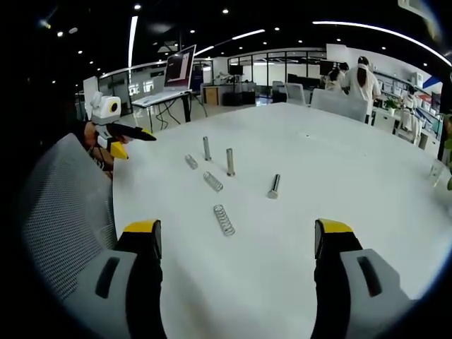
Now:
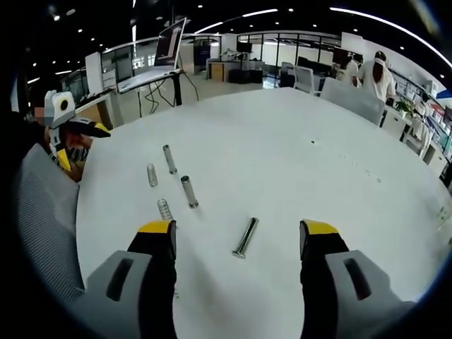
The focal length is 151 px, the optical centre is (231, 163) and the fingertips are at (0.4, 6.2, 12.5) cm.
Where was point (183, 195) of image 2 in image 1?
[222, 170]
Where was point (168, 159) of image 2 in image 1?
[205, 148]
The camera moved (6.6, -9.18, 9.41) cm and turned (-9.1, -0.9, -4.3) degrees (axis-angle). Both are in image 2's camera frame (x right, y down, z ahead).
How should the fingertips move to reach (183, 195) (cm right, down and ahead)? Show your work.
Same point in image 1: (222, 170)
Lens distortion: small
With the camera's turn undone = (222, 170) rotated by (9.1, 0.9, 4.3) degrees = (225, 145)
Parallax in y = 145 - 195 = -50 px
Pixels from centre = 145 - 163 = -18 px
Depth = (focal length * move down - pixels from centre * move ahead) / parallax = (151 * (-9.18) - (-18) * 9.41) / (-50) = (-1386.18 - (-169.38)) / (-50) = -1216.8 / (-50) = 24.3 cm
Right of the camera ≈ -8.1 cm
Down from the camera ≈ 5.4 cm
From the fingertips = (right, down, depth) - fingertips = (-8.1, 5.4, 24.3) - (0.4, 6.2, 12.5) = (-8.5, -0.8, 11.8) cm
Between the fingers? no
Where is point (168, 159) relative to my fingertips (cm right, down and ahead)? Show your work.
Same point in image 1: (205, 148)
Lens distortion: too large to triangulate
Depth ≈ 25.4 cm
Right of the camera ≈ -11.4 cm
Down from the camera ≈ -0.7 cm
From the fingertips = (right, down, depth) - fingertips = (-11.4, -0.7, 25.4) - (0.4, 6.2, 12.5) = (-11.8, -6.9, 12.9) cm
Between the fingers? no
